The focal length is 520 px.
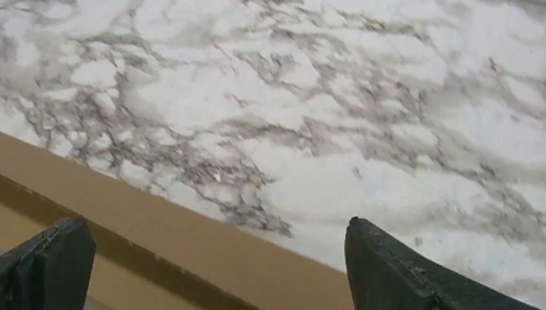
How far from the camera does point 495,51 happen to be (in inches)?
20.55

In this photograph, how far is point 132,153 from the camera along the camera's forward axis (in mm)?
506

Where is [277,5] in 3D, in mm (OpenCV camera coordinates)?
(4, -169, 587)

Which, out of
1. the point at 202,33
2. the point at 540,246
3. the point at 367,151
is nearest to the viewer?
the point at 540,246

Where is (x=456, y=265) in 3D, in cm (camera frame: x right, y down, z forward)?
(14.6, 8.8, 42.0)

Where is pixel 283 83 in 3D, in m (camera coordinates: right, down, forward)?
(0.009, -0.072, 0.530)

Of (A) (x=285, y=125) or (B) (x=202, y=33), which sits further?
(B) (x=202, y=33)

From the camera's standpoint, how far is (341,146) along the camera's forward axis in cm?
48.6

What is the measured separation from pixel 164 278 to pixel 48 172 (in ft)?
0.298

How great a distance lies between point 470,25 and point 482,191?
0.189 metres

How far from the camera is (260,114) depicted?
1.684 feet

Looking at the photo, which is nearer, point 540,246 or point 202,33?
point 540,246

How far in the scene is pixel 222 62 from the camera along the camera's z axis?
1.816 feet

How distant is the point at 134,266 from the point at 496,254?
297 millimetres

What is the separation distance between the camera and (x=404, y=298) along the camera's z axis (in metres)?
0.099

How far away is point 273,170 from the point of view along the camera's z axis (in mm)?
481

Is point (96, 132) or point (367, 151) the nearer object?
point (367, 151)

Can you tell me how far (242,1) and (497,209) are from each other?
35.0 cm

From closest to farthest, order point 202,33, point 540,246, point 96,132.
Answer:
point 540,246 < point 96,132 < point 202,33

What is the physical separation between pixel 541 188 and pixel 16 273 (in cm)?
44.4

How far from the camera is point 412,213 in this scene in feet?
1.462

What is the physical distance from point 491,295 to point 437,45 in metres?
0.481

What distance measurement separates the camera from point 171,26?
1.930 feet
